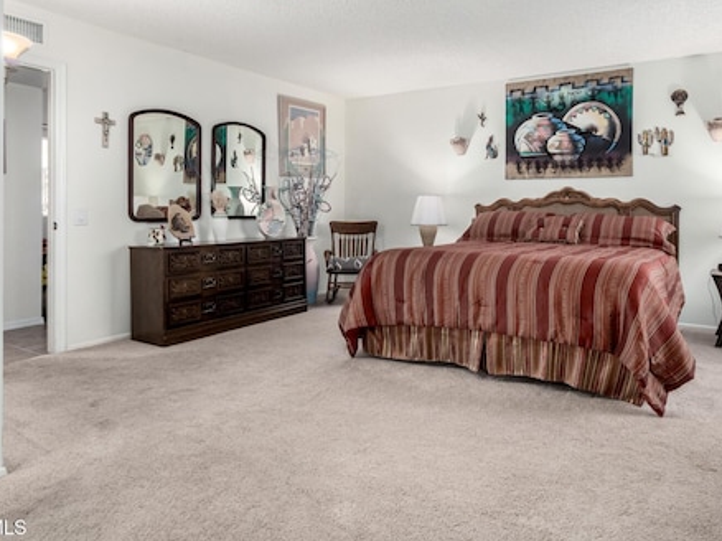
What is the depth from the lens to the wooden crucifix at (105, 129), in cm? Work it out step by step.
Edges: (99, 115), (108, 147)
Actual span across the line of sight ≈ 27.7 cm
Span in pixels = √((108 − 99)² + (147 − 115)²) = 33 px
Focal length ≈ 510 px
Depth = focal length × actual span ÷ span in pixels = 510 × 27.7 ÷ 33 = 428.1 cm
